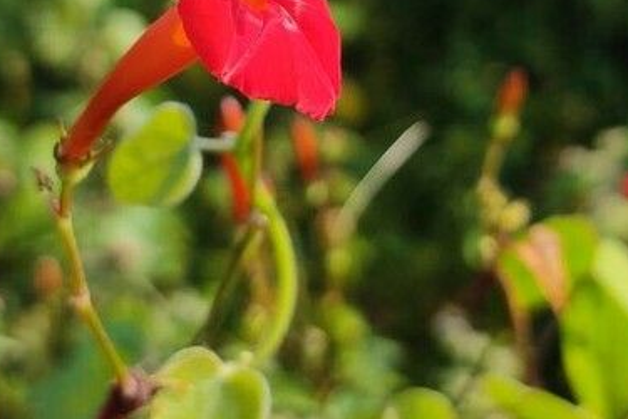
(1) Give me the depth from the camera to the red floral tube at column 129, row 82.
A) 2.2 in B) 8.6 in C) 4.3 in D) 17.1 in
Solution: B
